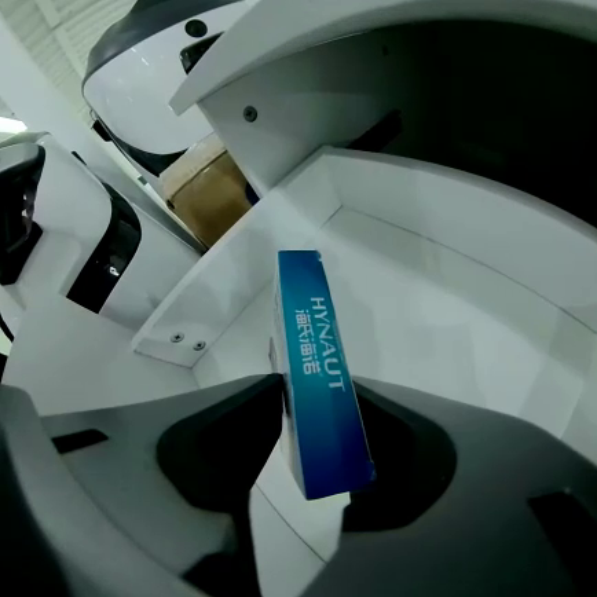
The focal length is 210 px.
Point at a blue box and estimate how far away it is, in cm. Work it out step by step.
Pixel: (317, 363)
Edge pixels: (284, 379), (346, 364)
Size in the image = √((346 − 284)² + (379 − 364)²) = 64 px
Physical size ≈ 2.6 cm
Distance from the camera = focal length × physical size ÷ size in the image = 210 × 2.6 ÷ 64 = 8.5 cm
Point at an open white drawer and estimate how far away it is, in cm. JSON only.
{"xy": [487, 293], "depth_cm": 14.7}
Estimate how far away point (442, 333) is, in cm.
14.8
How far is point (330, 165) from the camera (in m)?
0.214
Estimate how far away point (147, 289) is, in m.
0.512
